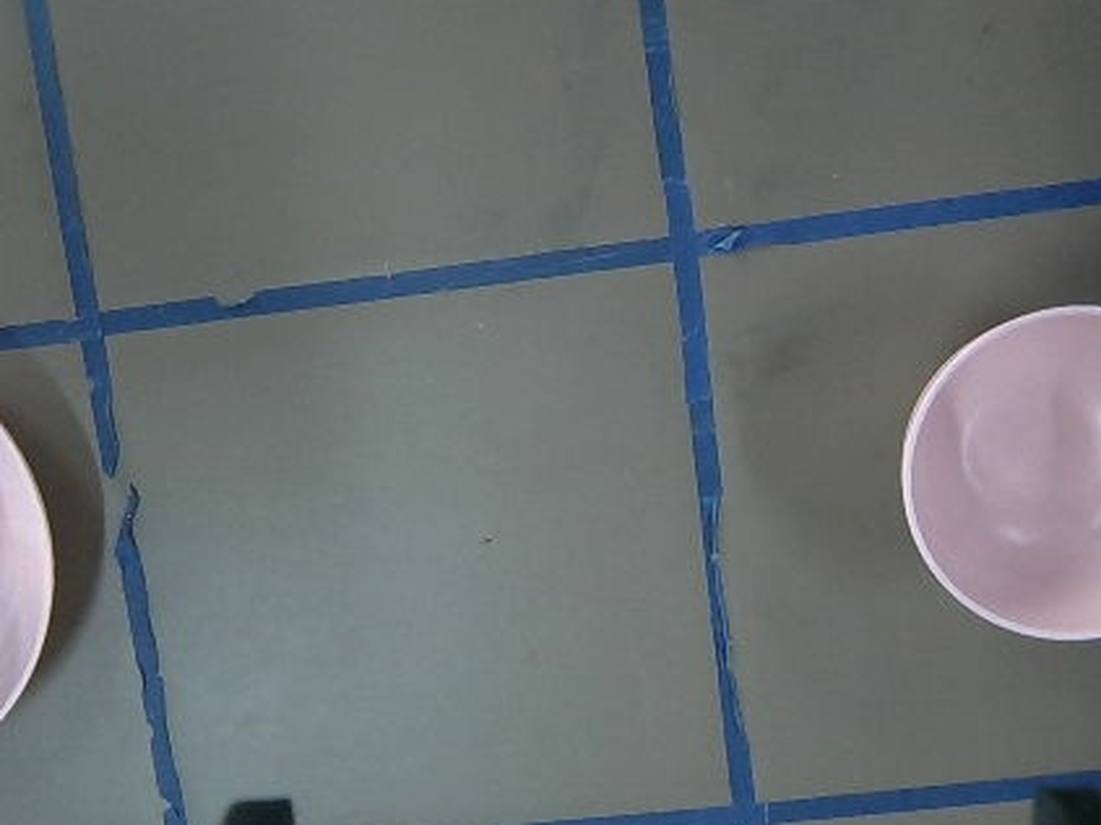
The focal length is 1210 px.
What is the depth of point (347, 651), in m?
0.502
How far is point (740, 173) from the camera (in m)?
0.467
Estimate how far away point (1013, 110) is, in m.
0.458
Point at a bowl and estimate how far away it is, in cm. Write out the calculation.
Pixel: (1073, 446)
Edge pixels: (1076, 305), (1076, 638)
Apparent size = 638 - 305 = 333 px
Physical size ~ 11.9 cm
Depth = focal length * physical size / apparent size = 1210 * 11.9 / 333 = 43.2 cm
